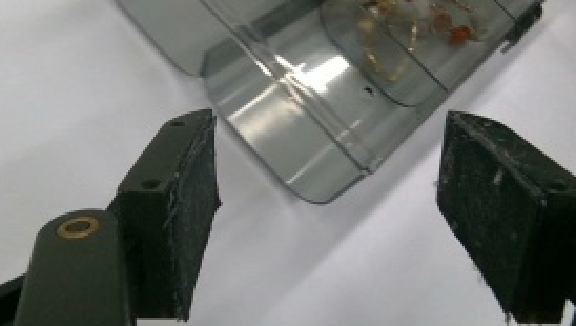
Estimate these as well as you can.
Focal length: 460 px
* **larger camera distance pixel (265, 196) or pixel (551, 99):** Pixel (551, 99).
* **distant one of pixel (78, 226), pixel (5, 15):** Pixel (5, 15).
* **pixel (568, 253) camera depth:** 0.069 m.
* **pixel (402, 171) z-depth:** 0.179 m.
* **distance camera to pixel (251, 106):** 0.168 m.
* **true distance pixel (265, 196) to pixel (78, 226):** 0.094 m.
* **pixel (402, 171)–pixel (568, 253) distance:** 0.111 m.
